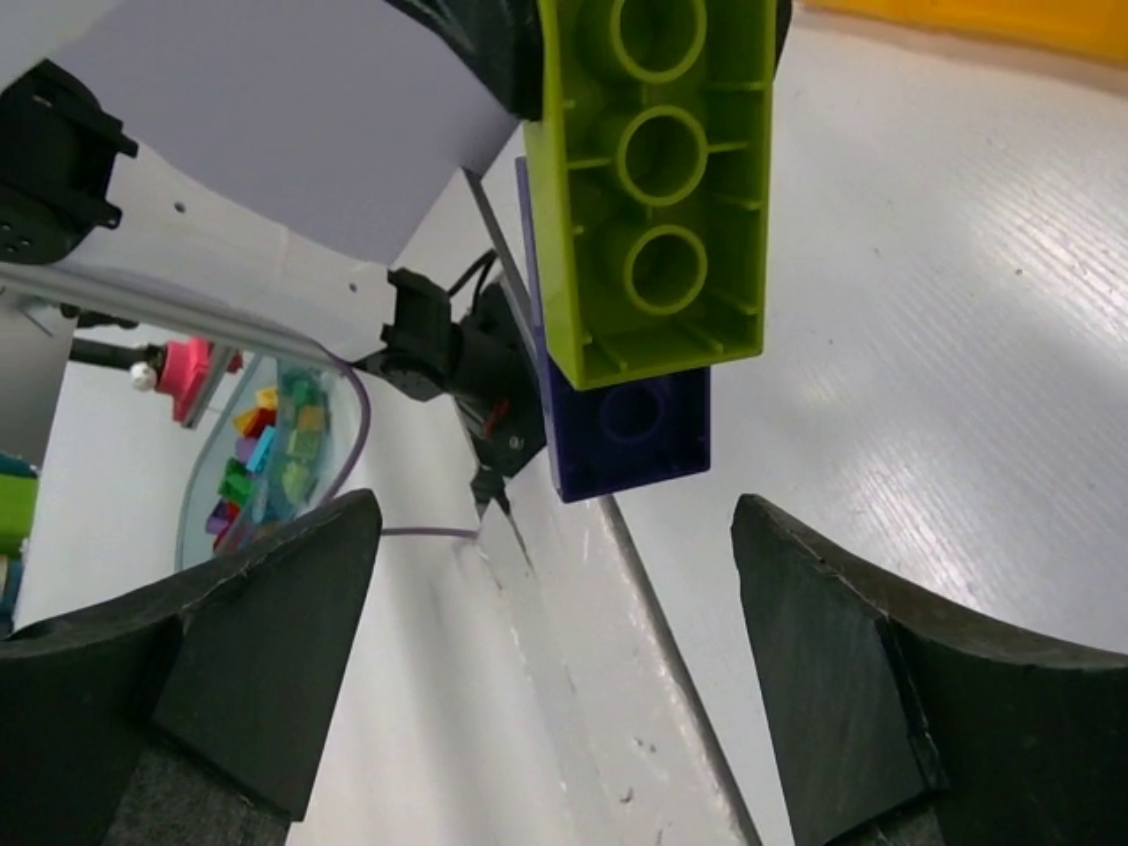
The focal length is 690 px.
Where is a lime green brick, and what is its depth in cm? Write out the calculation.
Pixel: (647, 148)
Opposite edges: (533, 194), (767, 194)
Size in the image = 767 - 533 = 234 px
Actual size ≈ 3.4 cm
Distance from the camera = focal length × actual size / size in the image = 690 × 3.4 / 234 = 10.0 cm
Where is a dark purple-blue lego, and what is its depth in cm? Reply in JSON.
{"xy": [628, 436], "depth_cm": 12.8}
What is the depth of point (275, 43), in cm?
64.1
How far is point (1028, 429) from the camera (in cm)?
31.9
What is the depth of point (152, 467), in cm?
156.2
